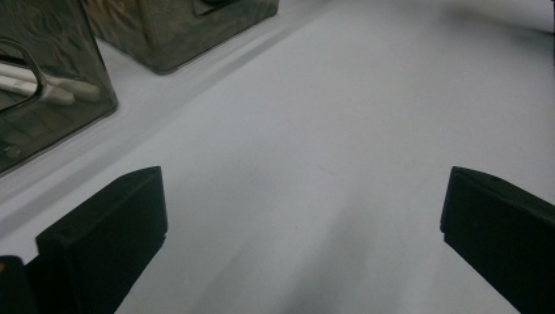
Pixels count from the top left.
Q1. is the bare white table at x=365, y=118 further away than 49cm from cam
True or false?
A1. false

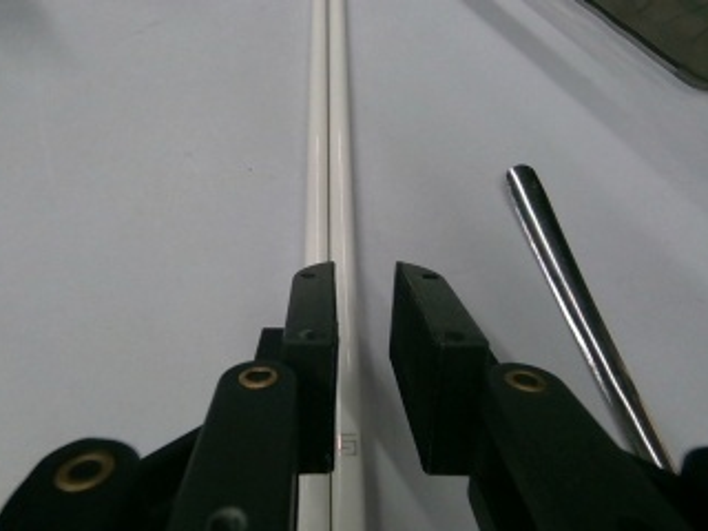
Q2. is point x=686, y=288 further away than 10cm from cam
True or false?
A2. true

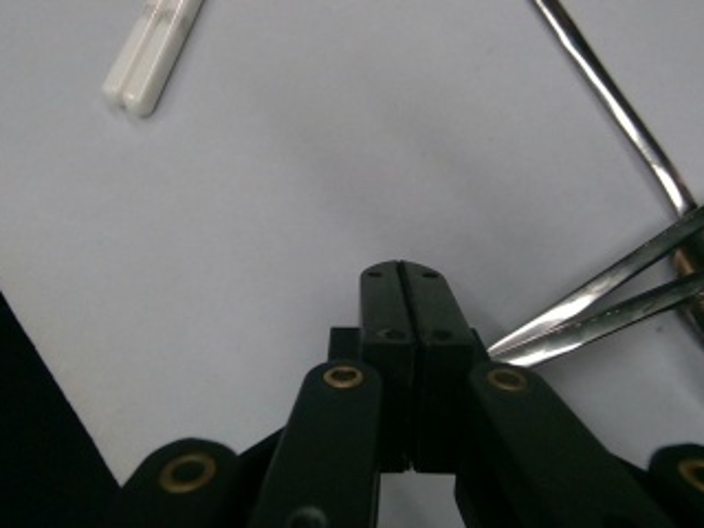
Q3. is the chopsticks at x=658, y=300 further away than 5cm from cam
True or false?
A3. true

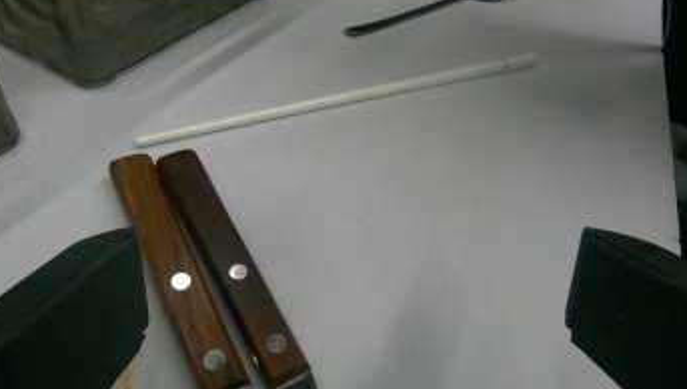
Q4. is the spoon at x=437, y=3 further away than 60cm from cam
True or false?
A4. false

